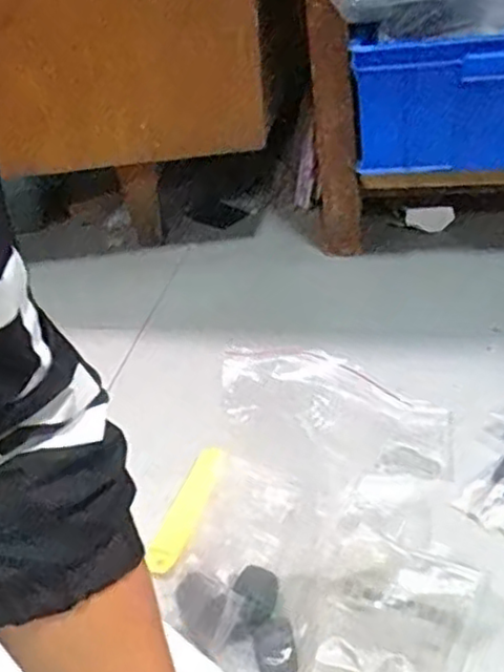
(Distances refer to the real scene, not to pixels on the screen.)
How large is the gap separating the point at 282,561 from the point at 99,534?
301mm

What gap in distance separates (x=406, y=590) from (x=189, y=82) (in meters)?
0.573

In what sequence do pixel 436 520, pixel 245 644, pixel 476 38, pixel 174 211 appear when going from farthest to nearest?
pixel 174 211, pixel 476 38, pixel 436 520, pixel 245 644

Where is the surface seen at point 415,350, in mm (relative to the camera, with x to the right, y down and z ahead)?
(178, 15, 791)

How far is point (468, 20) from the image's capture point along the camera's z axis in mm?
766

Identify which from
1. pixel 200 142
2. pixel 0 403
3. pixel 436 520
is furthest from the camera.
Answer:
pixel 200 142

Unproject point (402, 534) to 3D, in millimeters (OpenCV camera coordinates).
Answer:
(114, 151, 550)

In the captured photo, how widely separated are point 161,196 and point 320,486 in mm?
566

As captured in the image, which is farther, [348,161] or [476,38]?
[348,161]

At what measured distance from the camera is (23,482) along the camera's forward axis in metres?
0.244

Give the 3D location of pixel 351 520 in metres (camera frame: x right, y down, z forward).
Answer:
(0.076, 0.142, 0.559)

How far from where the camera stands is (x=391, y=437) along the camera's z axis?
0.621 metres

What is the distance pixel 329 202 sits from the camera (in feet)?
3.140

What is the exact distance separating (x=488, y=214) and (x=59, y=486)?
0.886m

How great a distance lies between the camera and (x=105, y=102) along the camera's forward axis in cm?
83.9

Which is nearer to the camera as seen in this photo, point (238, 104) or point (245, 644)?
point (245, 644)

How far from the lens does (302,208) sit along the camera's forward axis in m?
1.001

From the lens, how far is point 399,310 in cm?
85.1

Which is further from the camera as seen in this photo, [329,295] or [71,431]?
[329,295]

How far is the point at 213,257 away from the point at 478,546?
540 millimetres

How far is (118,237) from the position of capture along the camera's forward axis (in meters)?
1.042

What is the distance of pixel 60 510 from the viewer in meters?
0.247

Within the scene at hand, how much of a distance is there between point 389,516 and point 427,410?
0.143m
